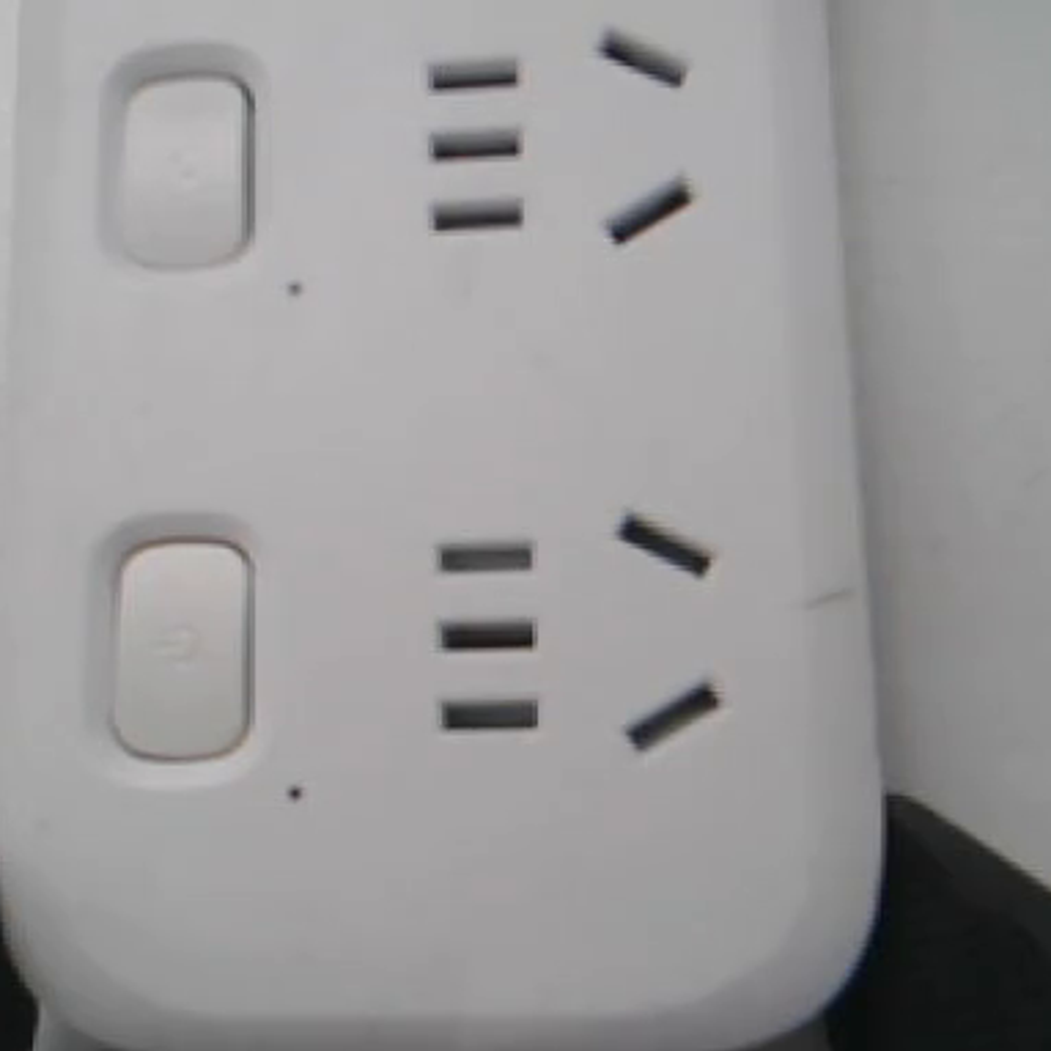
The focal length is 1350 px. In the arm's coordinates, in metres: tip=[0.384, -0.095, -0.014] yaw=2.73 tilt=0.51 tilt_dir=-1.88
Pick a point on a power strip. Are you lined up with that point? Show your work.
Power strip: at (429, 412)
Going straight down, the gripper lands at: (441, 957)
Offset right in the picture ≈ 0.000 m
Offset up in the picture ≈ 0.043 m
Picture right, in the arm's axes = (cos(yaw), sin(yaw)) = (cos(2.73), sin(2.73)) = (-0.916, 0.400)
Picture up, in the arm's axes = (-sin(yaw), cos(yaw)) = (-0.400, -0.916)
Move = offset right × picture right + offset up × picture up = 0.000 × (-0.916, 0.400) + 0.043 × (-0.400, -0.916) = (-0.017, -0.039) m
Goal = tip + move = (0.384, -0.095) + (-0.017, -0.039) = (0.367, -0.134) m
Length of the move = √((-0.017)² + (-0.039)²) = 0.043 m
Lined up (within 0.02 m)? 0.043 ≥ 0.02, so no
